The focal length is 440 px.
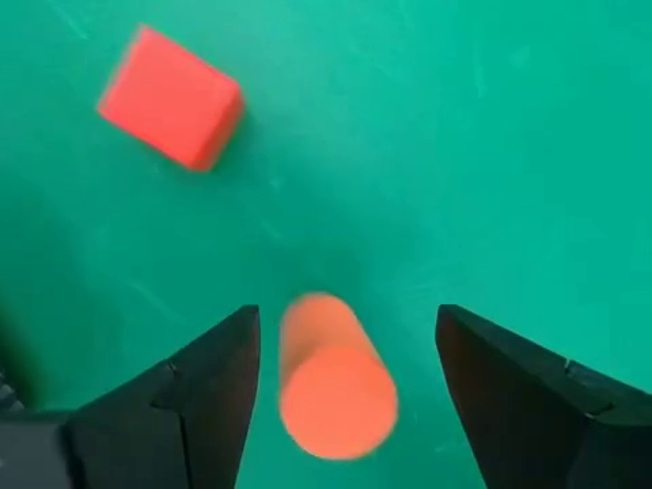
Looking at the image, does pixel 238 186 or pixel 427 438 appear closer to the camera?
pixel 238 186

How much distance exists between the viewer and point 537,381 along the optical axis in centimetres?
6.9

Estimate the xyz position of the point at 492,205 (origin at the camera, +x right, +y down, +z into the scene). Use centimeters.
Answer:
(6.0, -1.4, 16.3)

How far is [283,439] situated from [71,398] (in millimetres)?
79

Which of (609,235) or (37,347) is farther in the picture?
(609,235)

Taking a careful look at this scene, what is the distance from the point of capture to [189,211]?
5.92 inches

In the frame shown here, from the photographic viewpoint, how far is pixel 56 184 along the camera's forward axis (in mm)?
144

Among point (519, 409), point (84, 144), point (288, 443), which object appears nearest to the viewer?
point (519, 409)

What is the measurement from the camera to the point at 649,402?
0.204 feet

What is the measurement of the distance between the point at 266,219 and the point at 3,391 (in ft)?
0.35

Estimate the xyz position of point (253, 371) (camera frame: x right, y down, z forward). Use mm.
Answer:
(-16, 27, 93)

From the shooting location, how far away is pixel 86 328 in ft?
0.49

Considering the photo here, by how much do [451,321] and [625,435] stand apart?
0.05 metres

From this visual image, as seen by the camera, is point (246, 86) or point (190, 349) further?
point (246, 86)

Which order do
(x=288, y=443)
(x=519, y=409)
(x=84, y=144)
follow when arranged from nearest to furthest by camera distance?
1. (x=519, y=409)
2. (x=84, y=144)
3. (x=288, y=443)

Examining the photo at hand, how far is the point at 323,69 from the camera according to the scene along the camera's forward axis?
0.492ft

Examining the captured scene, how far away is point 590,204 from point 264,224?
0.12 meters

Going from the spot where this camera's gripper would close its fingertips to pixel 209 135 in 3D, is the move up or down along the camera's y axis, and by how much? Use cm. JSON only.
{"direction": "up", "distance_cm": 5.0}

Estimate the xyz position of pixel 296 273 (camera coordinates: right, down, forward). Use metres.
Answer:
(-0.011, 0.010, 0.158)

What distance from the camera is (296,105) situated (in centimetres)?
15.0

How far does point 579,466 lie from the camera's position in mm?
60

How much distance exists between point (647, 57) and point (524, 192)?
0.07 metres

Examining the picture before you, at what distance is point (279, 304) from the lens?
158 millimetres

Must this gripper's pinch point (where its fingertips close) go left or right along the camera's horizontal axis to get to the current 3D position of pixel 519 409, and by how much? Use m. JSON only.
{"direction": "right", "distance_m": 0.026}

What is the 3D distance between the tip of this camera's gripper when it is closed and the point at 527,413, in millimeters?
47

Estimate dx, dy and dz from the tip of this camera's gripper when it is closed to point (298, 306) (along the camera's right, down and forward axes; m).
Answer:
(-0.015, 0.002, 0.042)

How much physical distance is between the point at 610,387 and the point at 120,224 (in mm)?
142
